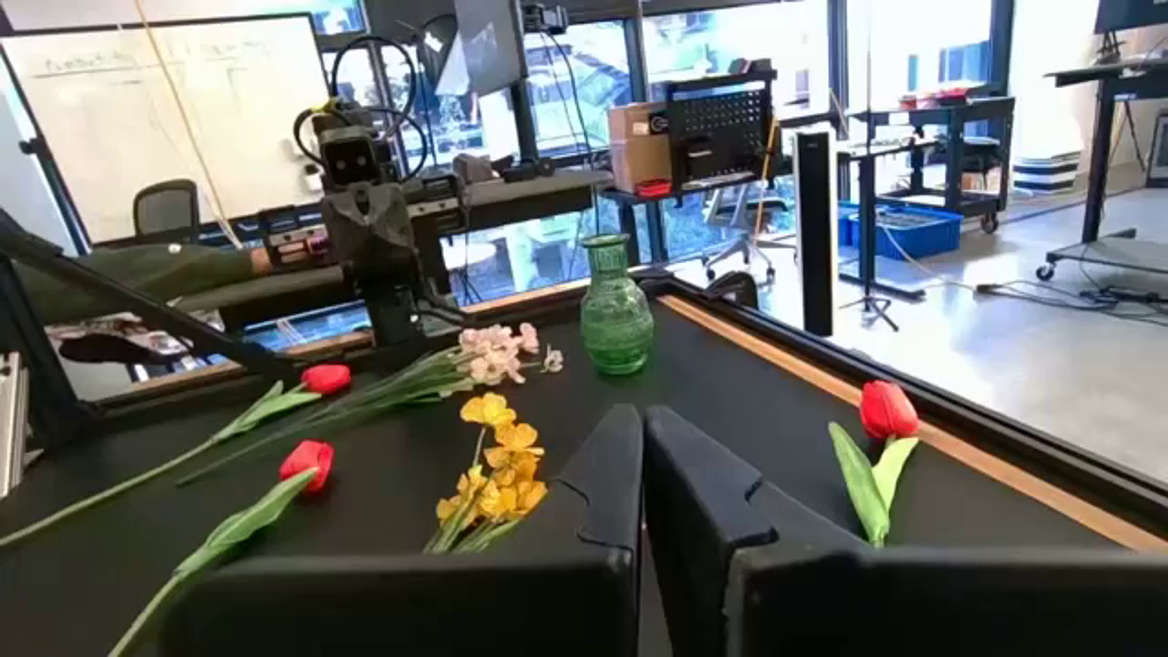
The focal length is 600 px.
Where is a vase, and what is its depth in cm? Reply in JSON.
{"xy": [614, 309], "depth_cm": 58.9}
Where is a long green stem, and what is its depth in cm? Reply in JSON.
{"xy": [168, 466], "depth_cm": 55.4}
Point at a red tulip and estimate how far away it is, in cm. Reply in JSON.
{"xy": [889, 418], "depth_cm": 41.5}
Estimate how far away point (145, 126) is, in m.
2.699
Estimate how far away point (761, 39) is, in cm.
392.0
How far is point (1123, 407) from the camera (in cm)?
205.3
